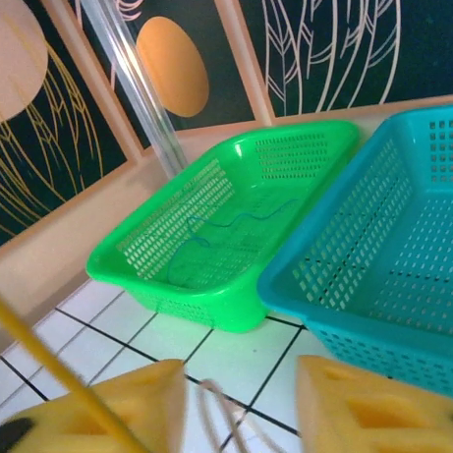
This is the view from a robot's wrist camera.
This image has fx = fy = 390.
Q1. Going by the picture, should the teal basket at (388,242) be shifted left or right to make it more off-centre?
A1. right

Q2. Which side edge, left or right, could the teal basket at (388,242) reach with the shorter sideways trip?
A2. right

